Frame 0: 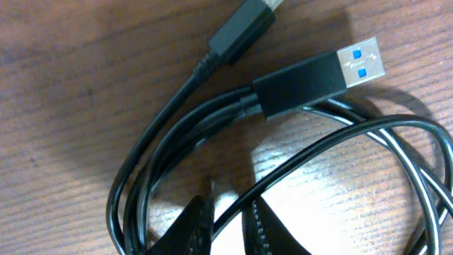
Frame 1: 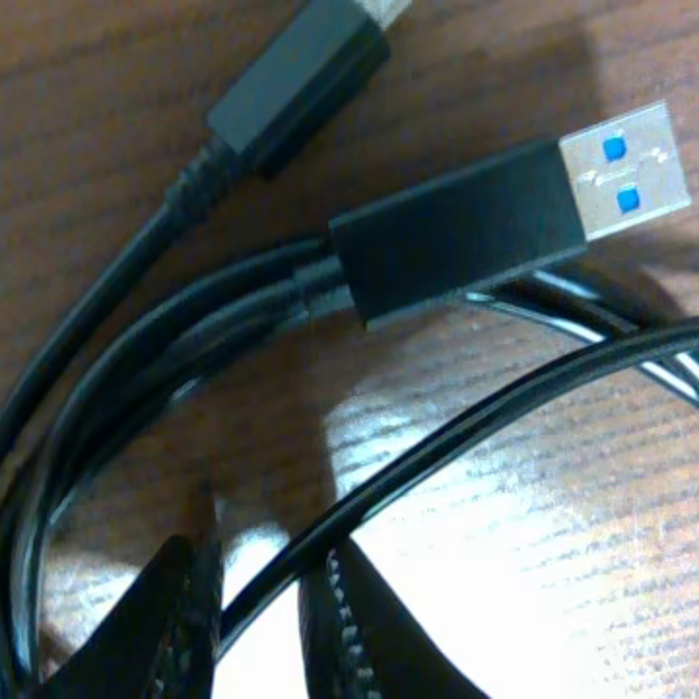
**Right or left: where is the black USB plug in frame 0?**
right

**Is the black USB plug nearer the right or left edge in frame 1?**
right

